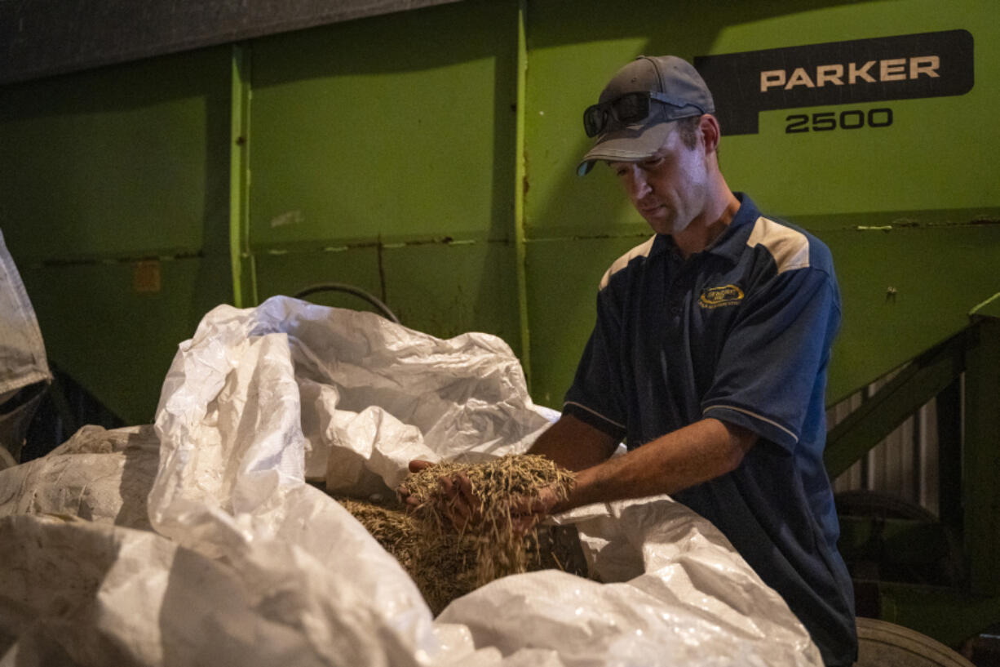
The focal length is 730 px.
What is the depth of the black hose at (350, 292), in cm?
224.4
